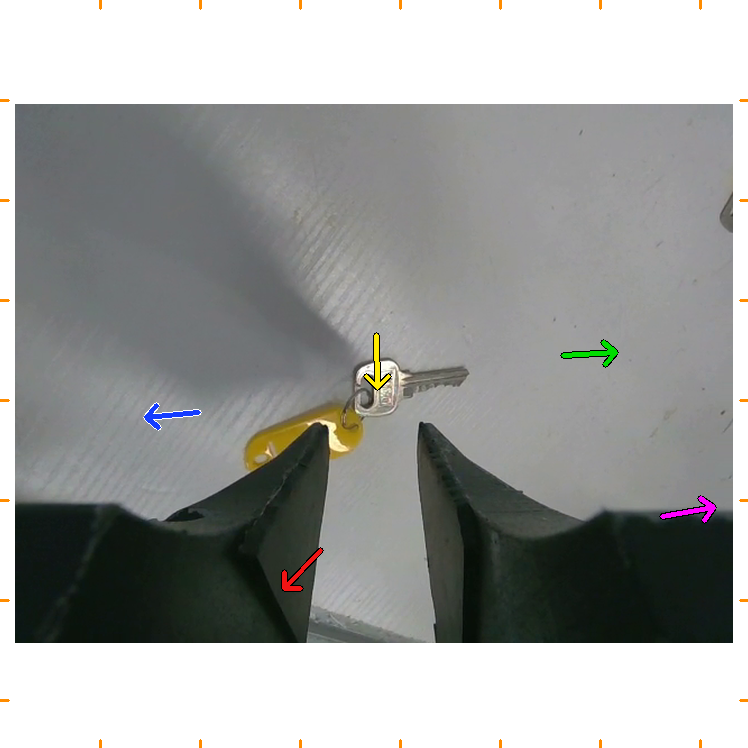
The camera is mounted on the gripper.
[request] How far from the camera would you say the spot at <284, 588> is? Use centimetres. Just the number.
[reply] 7.8
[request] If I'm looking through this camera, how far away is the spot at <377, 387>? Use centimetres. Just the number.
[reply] 18.1
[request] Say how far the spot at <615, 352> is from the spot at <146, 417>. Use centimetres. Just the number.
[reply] 21.8
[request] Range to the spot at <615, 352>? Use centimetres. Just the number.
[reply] 22.6
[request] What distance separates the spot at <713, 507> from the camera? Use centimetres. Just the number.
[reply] 33.2
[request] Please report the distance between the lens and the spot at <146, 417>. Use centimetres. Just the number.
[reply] 15.3
